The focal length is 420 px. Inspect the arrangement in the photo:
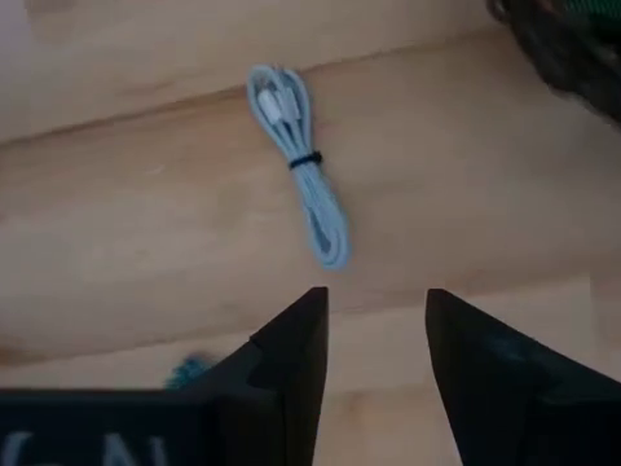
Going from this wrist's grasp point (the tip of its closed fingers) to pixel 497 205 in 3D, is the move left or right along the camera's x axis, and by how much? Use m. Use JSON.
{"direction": "right", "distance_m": 0.082}

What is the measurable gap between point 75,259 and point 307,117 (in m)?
0.168

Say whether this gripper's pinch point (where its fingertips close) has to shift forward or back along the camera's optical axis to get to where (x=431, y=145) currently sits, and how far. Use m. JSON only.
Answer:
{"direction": "forward", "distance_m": 0.113}

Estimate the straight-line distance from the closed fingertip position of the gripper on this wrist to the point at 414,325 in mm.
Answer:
137

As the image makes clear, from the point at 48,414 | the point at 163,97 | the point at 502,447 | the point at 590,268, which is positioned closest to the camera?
the point at 48,414

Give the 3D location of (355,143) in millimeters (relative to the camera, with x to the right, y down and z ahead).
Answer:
(25, -49, 228)

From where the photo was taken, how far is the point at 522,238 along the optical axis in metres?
0.219

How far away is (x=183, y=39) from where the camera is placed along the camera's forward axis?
0.238 meters

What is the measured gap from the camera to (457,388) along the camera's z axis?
0.082 m

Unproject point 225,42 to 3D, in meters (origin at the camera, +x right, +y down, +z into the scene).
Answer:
(-0.046, -0.104, 0.234)

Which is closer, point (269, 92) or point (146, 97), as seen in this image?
point (269, 92)

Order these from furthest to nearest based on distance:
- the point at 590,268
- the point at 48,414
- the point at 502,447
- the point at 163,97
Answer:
the point at 163,97 > the point at 590,268 > the point at 502,447 > the point at 48,414

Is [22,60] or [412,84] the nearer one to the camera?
[412,84]

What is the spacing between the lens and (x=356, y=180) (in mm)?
231

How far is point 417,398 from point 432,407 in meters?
0.011

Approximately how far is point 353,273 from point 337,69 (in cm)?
11.2

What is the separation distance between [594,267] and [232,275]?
20.3 cm

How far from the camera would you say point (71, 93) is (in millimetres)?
253

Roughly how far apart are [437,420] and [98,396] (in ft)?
0.799

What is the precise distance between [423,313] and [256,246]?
0.103m

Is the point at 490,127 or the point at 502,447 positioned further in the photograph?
the point at 490,127

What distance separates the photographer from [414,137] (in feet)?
0.729

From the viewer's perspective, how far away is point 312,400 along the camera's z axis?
0.270 feet

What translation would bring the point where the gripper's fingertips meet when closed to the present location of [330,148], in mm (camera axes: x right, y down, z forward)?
(-8, -67, 123)

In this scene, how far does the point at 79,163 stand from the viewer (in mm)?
258

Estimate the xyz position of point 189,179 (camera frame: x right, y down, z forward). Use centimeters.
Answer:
(-6.9, -3.1, 24.7)

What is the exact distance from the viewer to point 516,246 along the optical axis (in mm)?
220
